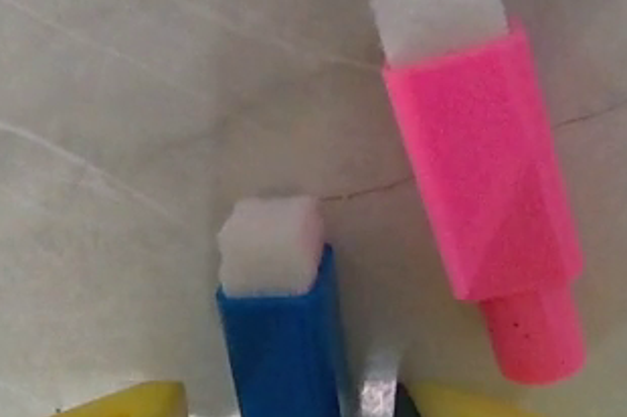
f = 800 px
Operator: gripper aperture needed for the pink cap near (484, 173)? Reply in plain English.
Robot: 1.2 centimetres
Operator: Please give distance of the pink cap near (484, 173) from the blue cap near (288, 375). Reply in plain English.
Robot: Approximately 2.9 centimetres.
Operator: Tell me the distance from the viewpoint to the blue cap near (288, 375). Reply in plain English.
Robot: Estimated at 8.0 centimetres.
